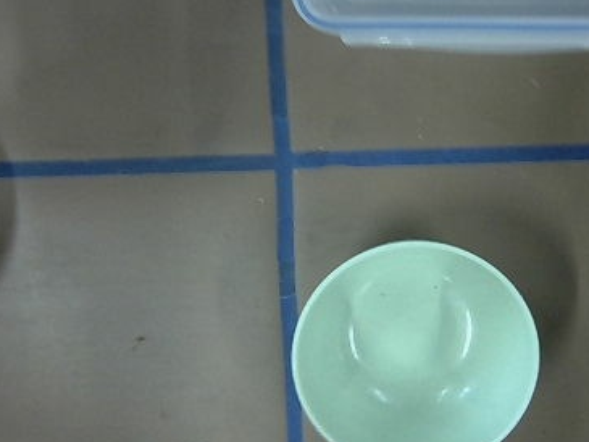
[request] How far off is the point at [342, 400] from whoever took this picture?
A) 44.4 centimeters
B) 153.6 centimeters
C) 67.1 centimeters
D) 101.5 centimeters
[reply] A
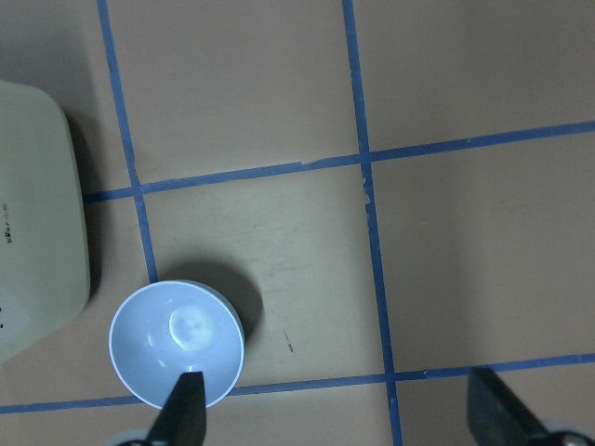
[request] How far off is the point at [37, 206] from whoever took this picture?
A) 38.4 centimeters
B) 17.9 centimeters
C) 8.4 centimeters
D) 3.9 centimeters
[reply] A
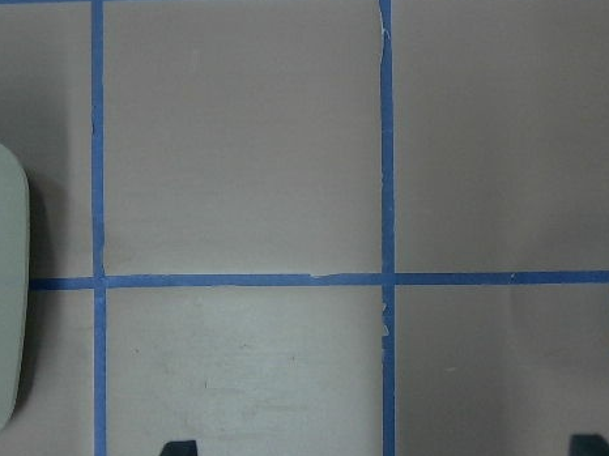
[request] How far off is the point at [520, 401] from whoever took this picture?
A) 192.9 centimeters
B) 48.8 centimeters
C) 97.0 centimeters
[reply] B
